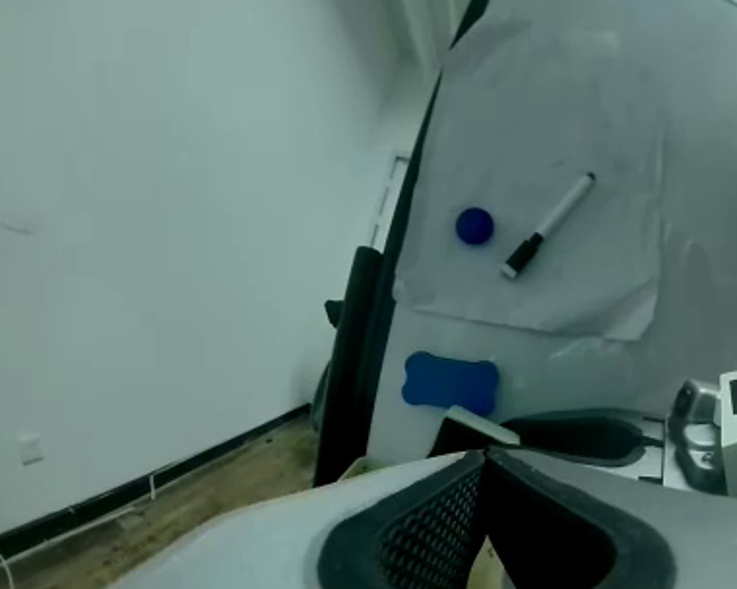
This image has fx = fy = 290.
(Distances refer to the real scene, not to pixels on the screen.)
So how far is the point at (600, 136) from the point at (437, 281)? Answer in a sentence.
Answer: I get 19.2 centimetres.
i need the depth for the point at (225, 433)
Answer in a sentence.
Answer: I'd estimate 168.4 centimetres.
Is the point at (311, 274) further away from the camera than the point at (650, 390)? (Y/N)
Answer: Y
